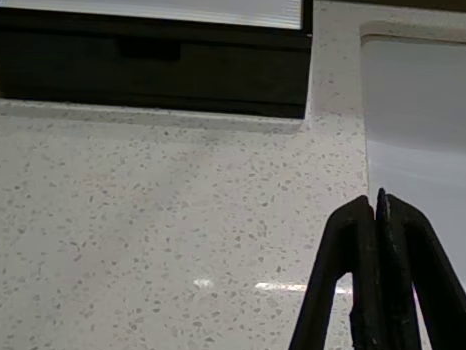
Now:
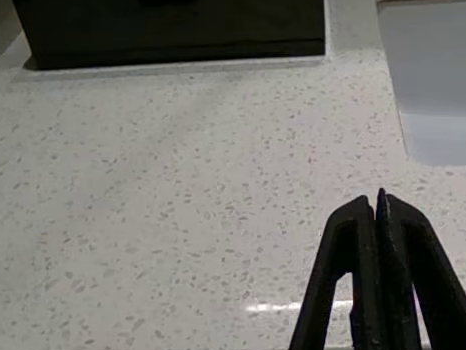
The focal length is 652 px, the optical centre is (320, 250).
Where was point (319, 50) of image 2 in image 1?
[299, 113]
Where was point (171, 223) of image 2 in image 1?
[139, 339]
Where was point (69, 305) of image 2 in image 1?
out of view
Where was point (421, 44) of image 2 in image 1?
[401, 82]
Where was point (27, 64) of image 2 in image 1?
out of view
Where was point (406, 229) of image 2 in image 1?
on the gripper
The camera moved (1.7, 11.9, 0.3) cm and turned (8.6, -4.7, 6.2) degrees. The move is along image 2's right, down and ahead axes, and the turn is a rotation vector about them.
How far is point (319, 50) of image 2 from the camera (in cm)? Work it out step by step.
In image 1: (299, 113)
Lens distortion: small
Without the rotation = (299, 113) rotated by (-8.6, 4.7, -6.2) degrees = (343, 213)
Disparity in y = 213 − 50 = 163 px
Pixels from centre = 213 − 250 = -37 px
Depth = (focal length × move down − pixels from centre × move ahead) / disparity = (652 × 11.9 − (-37) × 0.3) / 163 = (7758.8 − (-11.1)) / 163 = 7769.9 / 163 = 47.7 cm
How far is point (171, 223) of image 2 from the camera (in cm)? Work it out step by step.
In image 1: (139, 339)
Lens distortion: small
Without the rotation = (139, 339) rotated by (-8.6, 4.7, -6.2) degrees = (206, 455)
Disparity in y = 455 − 223 = 232 px
Pixels from centre = 455 − 250 = 205 px
Depth = (focal length × move down − pixels from centre × move ahead) / disparity = (652 × 11.9 − 205 × 0.3) / 232 = (7758.8 − 61.5) / 232 = 7697.3 / 232 = 33.2 cm
